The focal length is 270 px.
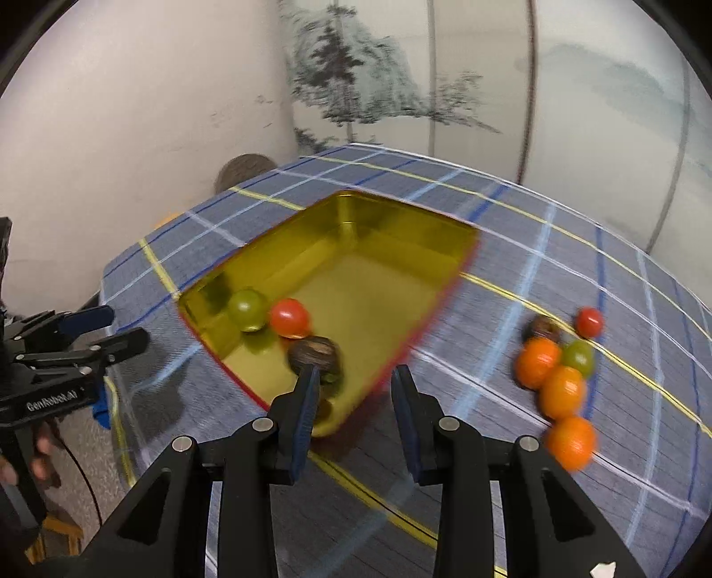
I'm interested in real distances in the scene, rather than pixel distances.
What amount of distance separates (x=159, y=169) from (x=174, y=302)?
1439 mm

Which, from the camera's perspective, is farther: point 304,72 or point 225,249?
point 304,72

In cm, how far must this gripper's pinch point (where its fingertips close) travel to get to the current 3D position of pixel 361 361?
7.6

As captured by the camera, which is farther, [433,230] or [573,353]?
[433,230]

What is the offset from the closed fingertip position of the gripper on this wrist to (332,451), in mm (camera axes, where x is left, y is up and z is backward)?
(15, -60, -28)

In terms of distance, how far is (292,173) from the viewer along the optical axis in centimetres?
52.4

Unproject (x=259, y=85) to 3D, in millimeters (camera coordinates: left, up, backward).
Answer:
(590, 1355, -1234)

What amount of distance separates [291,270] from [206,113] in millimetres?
1579

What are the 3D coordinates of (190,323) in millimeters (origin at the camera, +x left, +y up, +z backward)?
(135, -18, -197)

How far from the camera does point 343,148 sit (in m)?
0.642

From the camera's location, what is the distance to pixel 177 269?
1.032 ft

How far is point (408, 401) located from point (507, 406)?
13.1 centimetres

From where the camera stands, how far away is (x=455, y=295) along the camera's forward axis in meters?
0.247

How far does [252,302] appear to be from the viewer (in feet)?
0.701

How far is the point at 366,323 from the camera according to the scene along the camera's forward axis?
231 mm

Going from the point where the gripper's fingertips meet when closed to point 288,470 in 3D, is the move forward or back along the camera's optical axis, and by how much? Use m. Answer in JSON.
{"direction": "back", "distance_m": 0.068}

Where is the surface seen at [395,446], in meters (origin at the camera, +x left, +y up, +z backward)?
(-0.027, -0.093, -0.157)

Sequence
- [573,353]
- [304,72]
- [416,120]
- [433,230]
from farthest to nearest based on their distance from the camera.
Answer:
[304,72] → [416,120] → [433,230] → [573,353]

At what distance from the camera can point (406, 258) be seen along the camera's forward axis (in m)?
0.288

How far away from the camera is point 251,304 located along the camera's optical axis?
212mm

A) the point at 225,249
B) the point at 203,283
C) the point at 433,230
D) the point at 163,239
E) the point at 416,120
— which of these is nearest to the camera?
the point at 203,283

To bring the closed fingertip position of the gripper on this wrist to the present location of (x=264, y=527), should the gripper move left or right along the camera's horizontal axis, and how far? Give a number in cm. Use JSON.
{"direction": "left", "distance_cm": 2.0}

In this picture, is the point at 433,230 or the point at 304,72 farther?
the point at 304,72

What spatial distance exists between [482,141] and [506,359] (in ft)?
2.936

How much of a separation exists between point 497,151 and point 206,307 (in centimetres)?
94.2

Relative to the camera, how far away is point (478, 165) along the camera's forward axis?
83.4cm

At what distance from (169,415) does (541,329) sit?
0.310m
